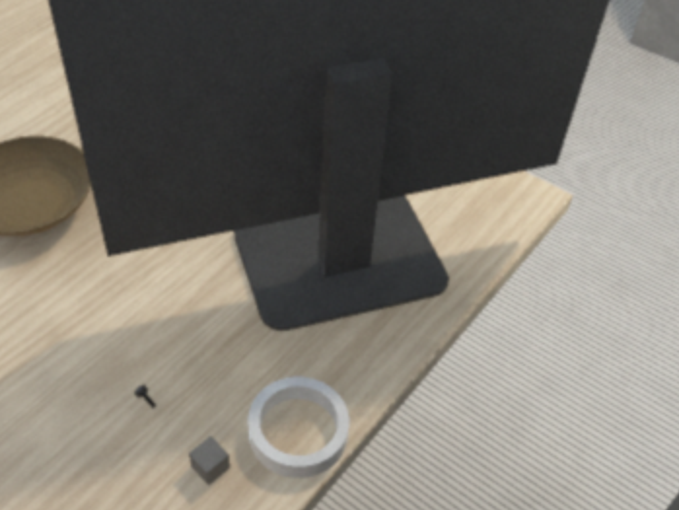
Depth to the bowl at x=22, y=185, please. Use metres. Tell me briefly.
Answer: Measured from the camera, the bowl at x=22, y=185 is 1.04 m away.
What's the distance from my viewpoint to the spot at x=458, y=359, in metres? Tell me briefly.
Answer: The z-distance from the camera to the spot at x=458, y=359 is 1.77 m.
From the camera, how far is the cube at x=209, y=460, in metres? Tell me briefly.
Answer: The cube at x=209, y=460 is at a depth of 0.79 m.
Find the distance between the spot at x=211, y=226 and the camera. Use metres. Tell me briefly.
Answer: The distance between the lens and the spot at x=211, y=226 is 0.88 m.
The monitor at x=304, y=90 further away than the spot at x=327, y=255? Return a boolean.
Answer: false
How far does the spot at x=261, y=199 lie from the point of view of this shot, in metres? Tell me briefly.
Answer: The spot at x=261, y=199 is at a depth of 0.87 m.
